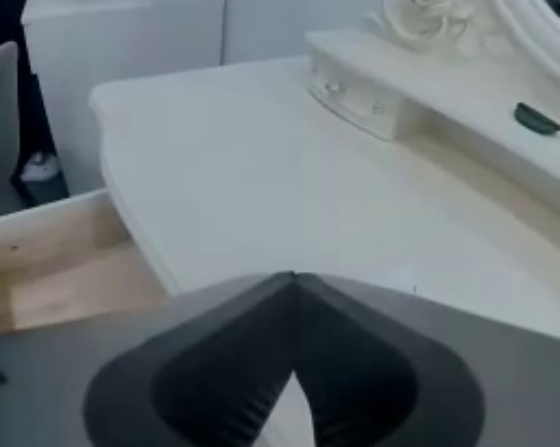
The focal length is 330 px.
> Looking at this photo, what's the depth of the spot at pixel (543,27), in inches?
10.1 inches
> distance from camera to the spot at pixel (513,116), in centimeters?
30.3 centimeters
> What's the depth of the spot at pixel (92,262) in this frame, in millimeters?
397 millimeters
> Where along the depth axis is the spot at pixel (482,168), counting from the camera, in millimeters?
383 millimeters
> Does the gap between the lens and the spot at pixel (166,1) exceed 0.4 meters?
yes
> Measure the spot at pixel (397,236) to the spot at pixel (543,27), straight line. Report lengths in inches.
11.5 inches
